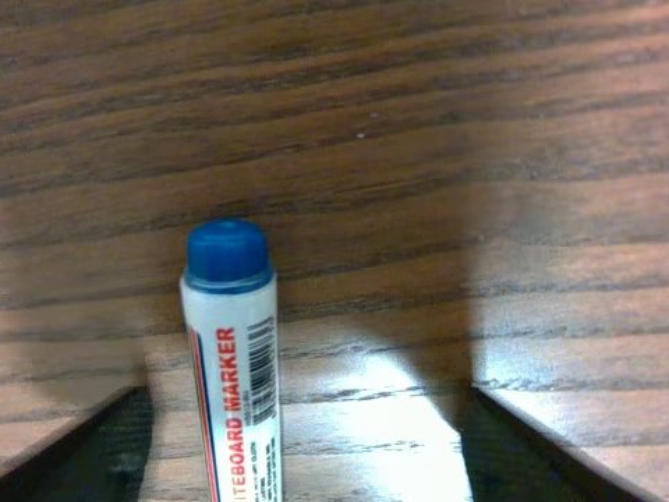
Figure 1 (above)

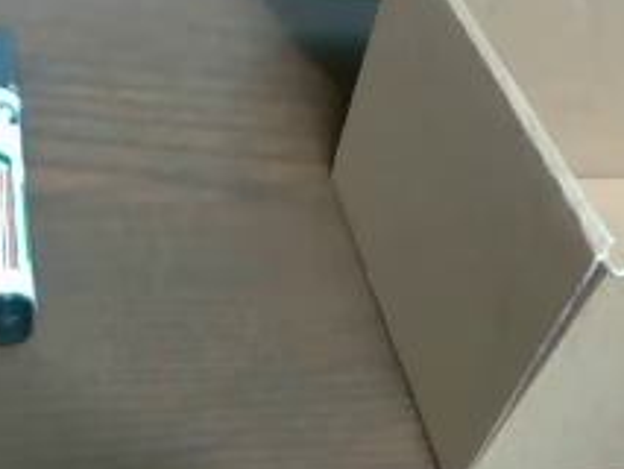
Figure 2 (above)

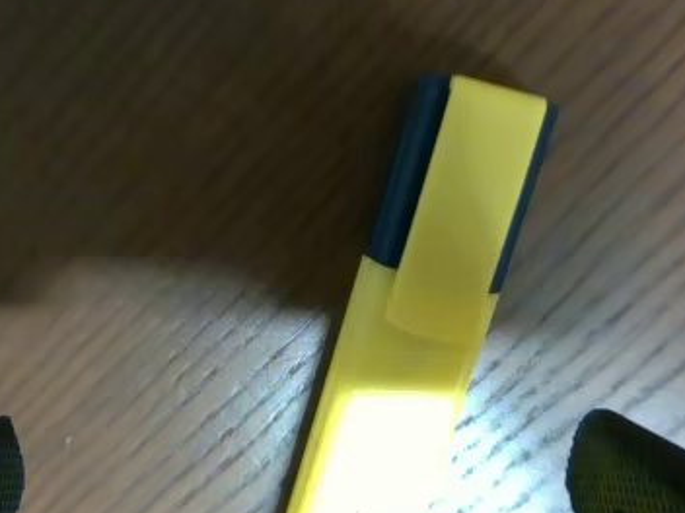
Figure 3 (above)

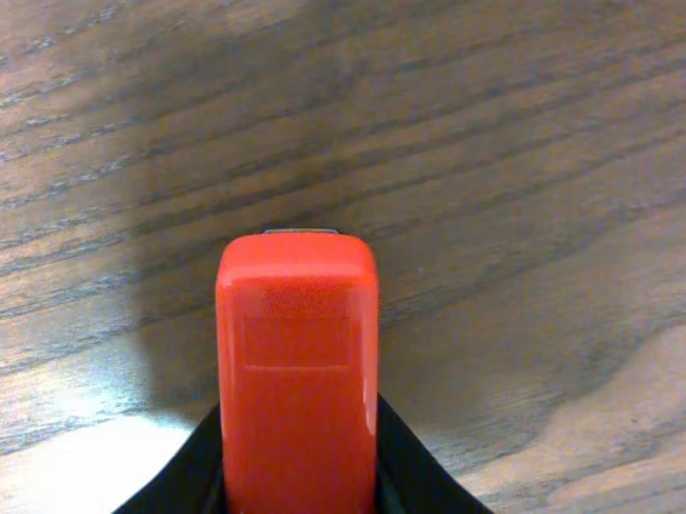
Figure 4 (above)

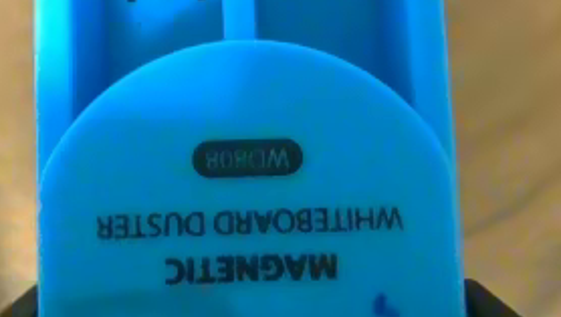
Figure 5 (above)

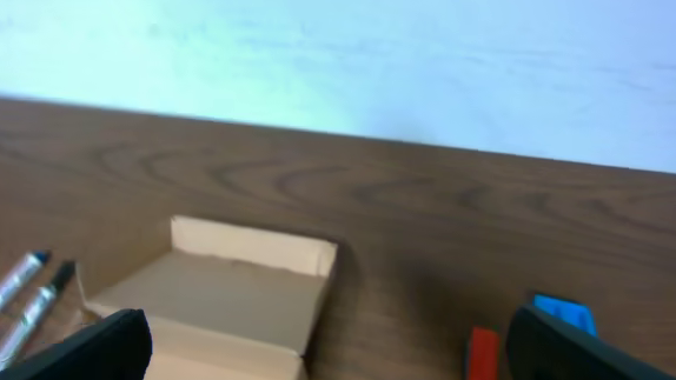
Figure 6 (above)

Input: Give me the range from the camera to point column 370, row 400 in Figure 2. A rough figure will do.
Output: 28 centimetres
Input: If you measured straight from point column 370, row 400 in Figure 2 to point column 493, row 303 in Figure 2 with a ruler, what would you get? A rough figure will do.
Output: 6 centimetres
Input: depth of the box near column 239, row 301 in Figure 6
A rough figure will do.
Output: 35 centimetres
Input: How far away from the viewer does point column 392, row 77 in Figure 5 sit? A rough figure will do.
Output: 9 centimetres
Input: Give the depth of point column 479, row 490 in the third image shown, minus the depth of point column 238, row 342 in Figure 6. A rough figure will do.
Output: -17 centimetres
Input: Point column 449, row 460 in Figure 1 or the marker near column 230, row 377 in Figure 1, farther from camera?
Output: Point column 449, row 460 in Figure 1
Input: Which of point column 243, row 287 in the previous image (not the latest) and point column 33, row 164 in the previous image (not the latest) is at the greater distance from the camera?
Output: Point column 33, row 164 in the previous image (not the latest)
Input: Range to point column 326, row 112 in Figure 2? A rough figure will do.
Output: 38 centimetres
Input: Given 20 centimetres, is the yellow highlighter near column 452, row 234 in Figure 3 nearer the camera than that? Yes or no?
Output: Yes
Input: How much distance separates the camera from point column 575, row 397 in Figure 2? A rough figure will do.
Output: 24 centimetres
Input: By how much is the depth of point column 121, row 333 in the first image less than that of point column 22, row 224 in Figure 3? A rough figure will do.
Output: 3 centimetres
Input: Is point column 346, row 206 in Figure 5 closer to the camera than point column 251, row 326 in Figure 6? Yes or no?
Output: Yes
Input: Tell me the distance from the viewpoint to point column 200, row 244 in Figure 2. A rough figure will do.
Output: 31 centimetres
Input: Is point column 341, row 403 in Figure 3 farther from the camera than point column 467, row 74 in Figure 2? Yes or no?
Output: No
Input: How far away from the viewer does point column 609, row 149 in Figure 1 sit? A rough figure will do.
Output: 8 centimetres
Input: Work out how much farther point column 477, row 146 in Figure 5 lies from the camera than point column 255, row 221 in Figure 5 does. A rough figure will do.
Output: 9 centimetres
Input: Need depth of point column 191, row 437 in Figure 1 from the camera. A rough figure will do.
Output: 10 centimetres
